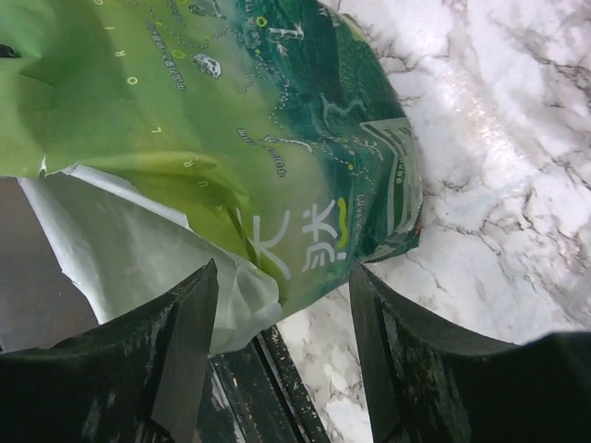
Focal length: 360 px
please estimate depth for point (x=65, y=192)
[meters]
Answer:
0.136 m
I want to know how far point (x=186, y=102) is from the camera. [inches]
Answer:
5.6 in
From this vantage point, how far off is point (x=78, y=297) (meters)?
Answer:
0.508 m
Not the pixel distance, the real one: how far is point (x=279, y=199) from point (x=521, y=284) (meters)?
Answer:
0.209 m
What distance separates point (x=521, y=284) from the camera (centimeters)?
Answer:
25.8 cm
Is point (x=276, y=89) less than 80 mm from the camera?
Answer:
No
